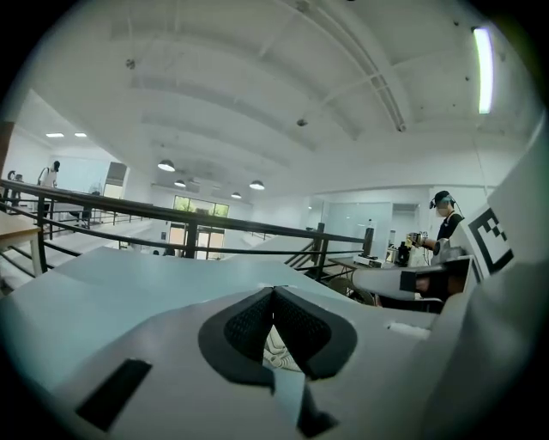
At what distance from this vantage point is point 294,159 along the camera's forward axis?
4.75 meters

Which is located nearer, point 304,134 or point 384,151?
point 384,151

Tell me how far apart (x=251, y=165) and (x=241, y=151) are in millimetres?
923

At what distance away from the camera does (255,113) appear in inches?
113.46

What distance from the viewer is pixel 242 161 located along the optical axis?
5.14m

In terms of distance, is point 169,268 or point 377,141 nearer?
point 169,268

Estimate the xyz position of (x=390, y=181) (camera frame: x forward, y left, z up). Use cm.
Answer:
(226.3, -260.3, 85.6)

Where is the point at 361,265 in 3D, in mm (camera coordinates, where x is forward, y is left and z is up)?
(1340, -1048, -554)

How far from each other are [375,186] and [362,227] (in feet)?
7.10

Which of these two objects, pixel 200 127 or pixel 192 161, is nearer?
pixel 200 127

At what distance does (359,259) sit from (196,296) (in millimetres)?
1675

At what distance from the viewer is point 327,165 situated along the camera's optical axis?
3713mm

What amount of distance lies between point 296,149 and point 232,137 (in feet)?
7.33

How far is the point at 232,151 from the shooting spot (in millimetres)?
4521

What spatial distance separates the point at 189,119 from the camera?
9.634ft

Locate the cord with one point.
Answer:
(277,348)

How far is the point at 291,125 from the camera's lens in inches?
124.60

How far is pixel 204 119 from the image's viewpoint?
3.02 metres
